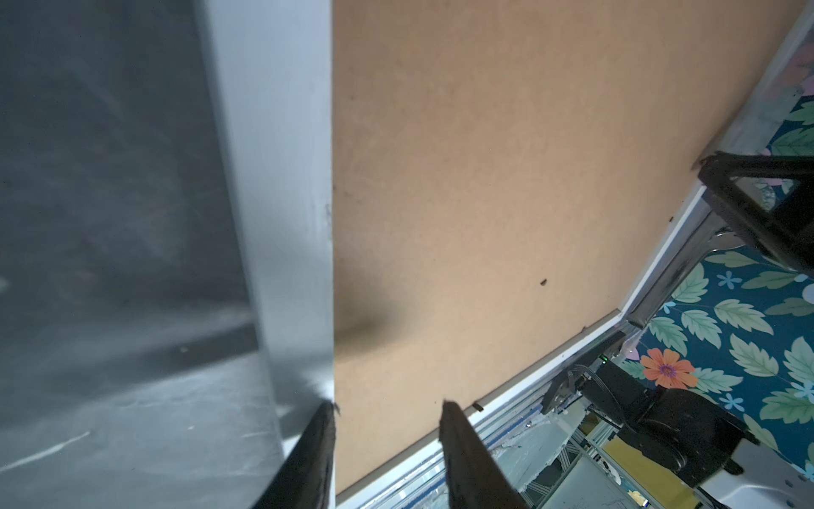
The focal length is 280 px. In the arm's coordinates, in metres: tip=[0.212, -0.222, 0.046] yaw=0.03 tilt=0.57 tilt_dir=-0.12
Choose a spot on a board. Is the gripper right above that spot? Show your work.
Board: pixel (484, 176)
Spot straight below the gripper: (343, 347)
Gap right in the picture ≈ 0.053 m
Gap up in the picture ≈ 0.063 m
Picture right, in the arm's axes = (cos(yaw), sin(yaw)) = (cos(0.03), sin(0.03)) = (1.000, 0.030)
Picture up, in the arm's axes = (-sin(yaw), cos(yaw)) = (-0.030, 1.000)
Move = gap right × picture right + gap up × picture up = 0.053 × (1.000, 0.030) + 0.063 × (-0.030, 1.000) = (0.051, 0.065) m
Target = tip + move = (0.212, -0.222) + (0.051, 0.065) = (0.263, -0.157) m
Distance to move = √(0.051² + 0.065²) = 0.083 m
Lined up (within 0.02 m)? 0.083 ≥ 0.02, so no
